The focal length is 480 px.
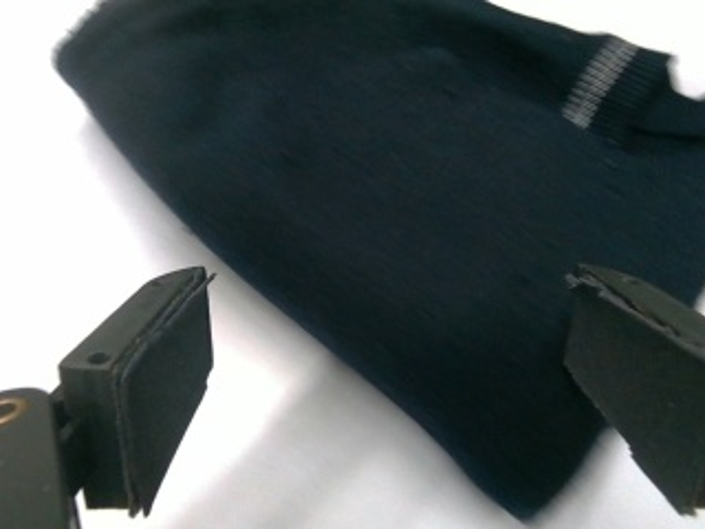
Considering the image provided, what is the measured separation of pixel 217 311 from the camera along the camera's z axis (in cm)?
15.8

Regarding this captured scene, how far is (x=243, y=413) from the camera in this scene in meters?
0.139

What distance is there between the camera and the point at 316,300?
0.134m

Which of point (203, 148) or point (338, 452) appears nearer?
point (338, 452)

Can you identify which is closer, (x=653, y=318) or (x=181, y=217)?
(x=653, y=318)

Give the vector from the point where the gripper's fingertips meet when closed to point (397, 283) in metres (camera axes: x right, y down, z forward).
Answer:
(0.006, -0.002, 0.017)

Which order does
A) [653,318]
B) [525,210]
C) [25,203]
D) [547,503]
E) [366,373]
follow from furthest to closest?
[25,203] > [525,210] > [366,373] > [547,503] > [653,318]

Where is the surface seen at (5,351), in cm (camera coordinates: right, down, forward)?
(-10.8, 2.7, 14.4)

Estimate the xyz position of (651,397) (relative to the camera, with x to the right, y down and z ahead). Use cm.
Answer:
(4.7, 2.1, 7.7)

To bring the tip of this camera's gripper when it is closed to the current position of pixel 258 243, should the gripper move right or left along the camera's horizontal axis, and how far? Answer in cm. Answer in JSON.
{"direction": "left", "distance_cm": 3.4}

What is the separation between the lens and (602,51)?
7.03 inches

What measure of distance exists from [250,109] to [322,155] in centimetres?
3.4

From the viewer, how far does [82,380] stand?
0.207 feet

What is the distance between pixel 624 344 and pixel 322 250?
8.1 cm

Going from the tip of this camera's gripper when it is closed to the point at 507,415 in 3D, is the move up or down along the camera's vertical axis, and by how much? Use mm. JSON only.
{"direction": "down", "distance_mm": 27}

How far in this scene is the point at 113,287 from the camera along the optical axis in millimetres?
160

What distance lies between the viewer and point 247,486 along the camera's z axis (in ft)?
0.420

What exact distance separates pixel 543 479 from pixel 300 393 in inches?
2.76

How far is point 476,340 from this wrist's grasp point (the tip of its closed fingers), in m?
0.027

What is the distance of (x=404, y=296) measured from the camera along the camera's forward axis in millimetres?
128

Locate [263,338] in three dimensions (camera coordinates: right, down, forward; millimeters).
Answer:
(-29, 24, 154)

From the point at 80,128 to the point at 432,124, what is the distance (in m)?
0.151

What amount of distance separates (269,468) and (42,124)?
7.04 inches

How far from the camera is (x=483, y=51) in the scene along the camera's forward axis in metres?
0.189

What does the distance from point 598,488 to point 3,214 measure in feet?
0.721

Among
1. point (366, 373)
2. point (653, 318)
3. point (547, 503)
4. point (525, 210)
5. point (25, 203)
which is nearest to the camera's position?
point (653, 318)

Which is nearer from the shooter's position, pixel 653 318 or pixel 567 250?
pixel 653 318
